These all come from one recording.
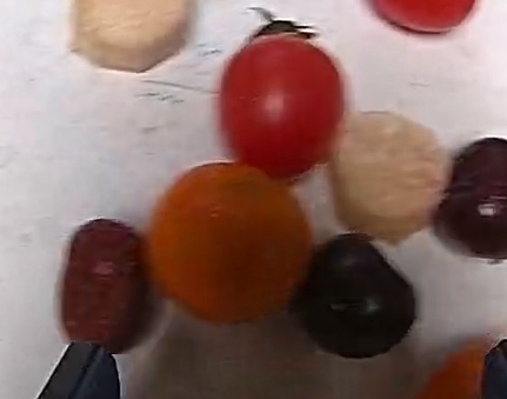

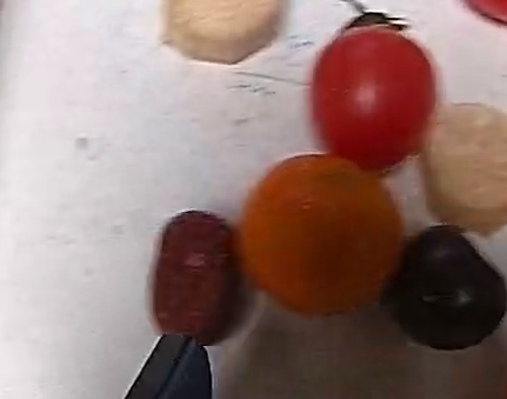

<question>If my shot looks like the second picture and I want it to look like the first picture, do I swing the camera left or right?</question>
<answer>right</answer>
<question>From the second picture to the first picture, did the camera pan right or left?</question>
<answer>right</answer>
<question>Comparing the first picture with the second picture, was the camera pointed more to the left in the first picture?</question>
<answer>no</answer>
